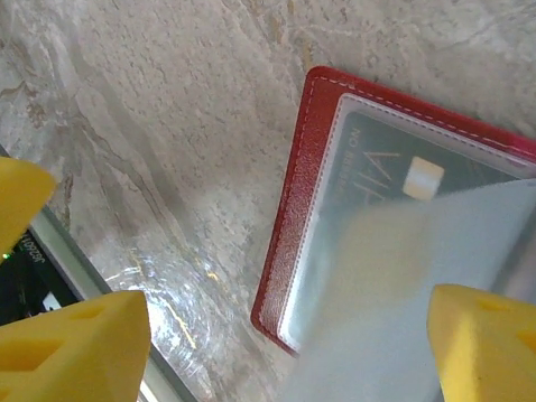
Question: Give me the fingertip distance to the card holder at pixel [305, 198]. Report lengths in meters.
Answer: 0.055 m

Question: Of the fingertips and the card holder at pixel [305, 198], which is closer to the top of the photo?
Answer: the card holder at pixel [305, 198]

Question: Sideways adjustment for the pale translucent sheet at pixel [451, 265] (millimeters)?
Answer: right 43 mm

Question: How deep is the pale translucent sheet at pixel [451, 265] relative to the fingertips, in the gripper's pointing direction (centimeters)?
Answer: 2.0 cm

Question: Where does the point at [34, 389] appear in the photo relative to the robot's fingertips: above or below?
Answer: below

